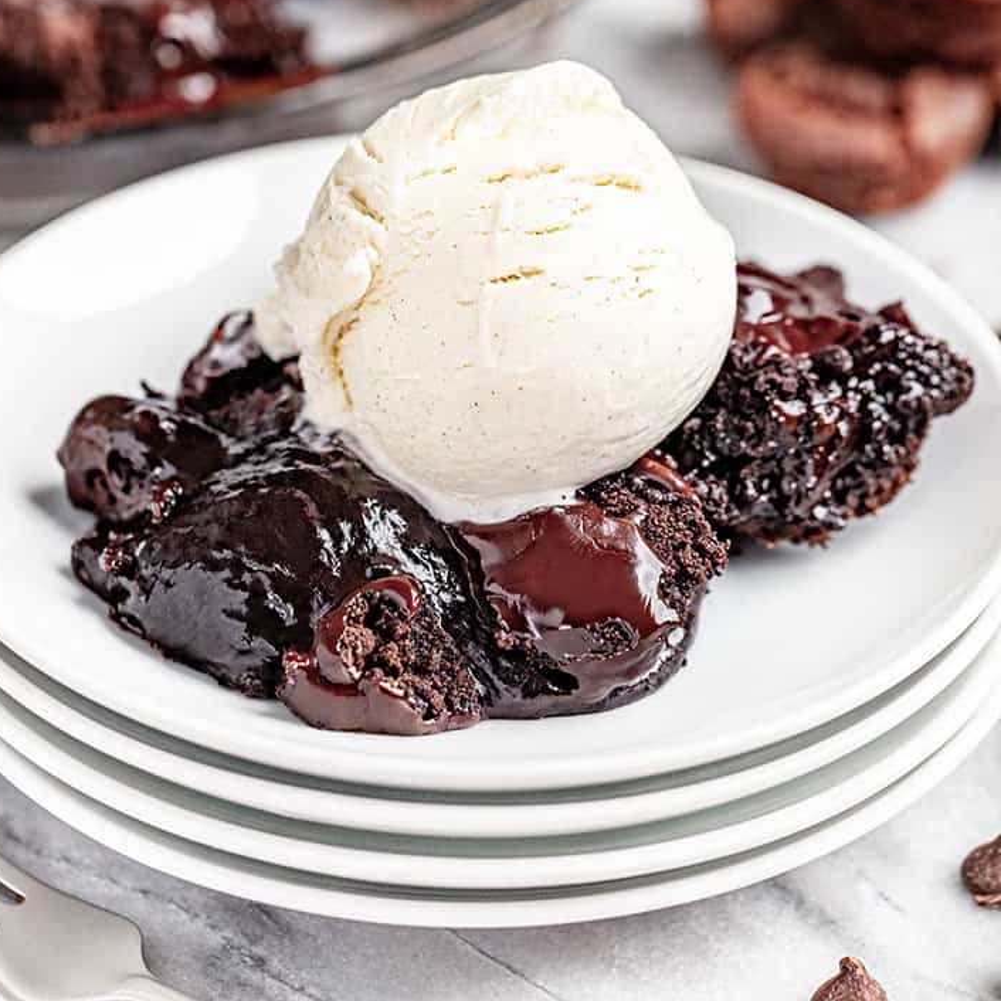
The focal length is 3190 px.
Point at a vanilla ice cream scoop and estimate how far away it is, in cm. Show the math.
Pixel: (504, 294)
Edge pixels: (309, 409), (686, 185)
Apparent size = √((686 - 309)² + (409 - 185)²) = 439 px
Physical size ≈ 6.2 cm
Distance from the camera = focal length · physical size / apparent size = 3190 · 6.2 / 439 = 45.1 cm
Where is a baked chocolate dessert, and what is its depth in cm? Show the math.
Pixel: (508, 591)
Edge pixels: (94, 591), (964, 400)
Apparent size = √((964 - 94)² + (591 - 400)²) = 891 px
Physical size ≈ 12.2 cm
Distance from the camera = focal length · physical size / apparent size = 3190 · 12.2 / 891 = 43.7 cm
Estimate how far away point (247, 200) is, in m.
0.529
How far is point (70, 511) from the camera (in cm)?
46.5
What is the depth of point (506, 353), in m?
0.441
